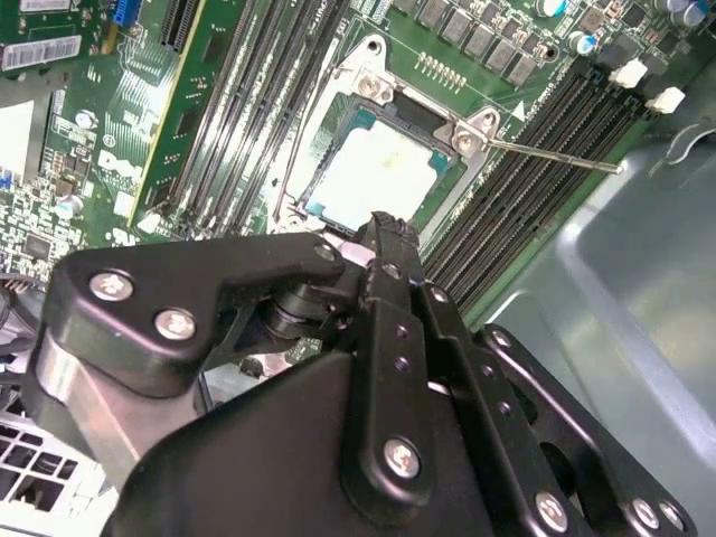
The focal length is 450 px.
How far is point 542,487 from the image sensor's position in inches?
2.74

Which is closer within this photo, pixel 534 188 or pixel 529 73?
pixel 529 73

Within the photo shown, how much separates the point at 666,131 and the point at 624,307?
0.254 feet

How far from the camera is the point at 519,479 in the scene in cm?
6.9

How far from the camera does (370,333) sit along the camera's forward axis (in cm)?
8.7

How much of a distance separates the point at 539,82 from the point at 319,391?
0.163 m

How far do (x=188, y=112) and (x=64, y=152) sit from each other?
0.073 metres

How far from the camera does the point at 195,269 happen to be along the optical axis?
0.269 ft

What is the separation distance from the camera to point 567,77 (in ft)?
0.579

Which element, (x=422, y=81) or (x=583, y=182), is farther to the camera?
(x=583, y=182)

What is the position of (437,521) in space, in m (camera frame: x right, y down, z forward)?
(0.012, 0.037, 0.063)

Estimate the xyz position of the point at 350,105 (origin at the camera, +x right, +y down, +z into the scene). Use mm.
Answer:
(-2, -66, 181)

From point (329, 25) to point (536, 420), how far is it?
0.151 metres

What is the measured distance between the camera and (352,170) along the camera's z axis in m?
0.191

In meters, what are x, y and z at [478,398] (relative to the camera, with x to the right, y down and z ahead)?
(0.023, 0.025, 0.084)

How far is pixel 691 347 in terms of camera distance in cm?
14.1

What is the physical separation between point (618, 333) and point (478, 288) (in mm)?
77

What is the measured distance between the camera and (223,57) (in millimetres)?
169

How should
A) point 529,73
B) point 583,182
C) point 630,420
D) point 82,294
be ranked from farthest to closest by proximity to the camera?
point 583,182
point 529,73
point 630,420
point 82,294

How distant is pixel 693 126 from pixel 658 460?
0.125 metres

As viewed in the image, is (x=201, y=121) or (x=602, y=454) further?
(x=201, y=121)

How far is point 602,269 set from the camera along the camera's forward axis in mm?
187

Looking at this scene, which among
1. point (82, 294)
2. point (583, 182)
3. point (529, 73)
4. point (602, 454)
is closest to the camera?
point (82, 294)
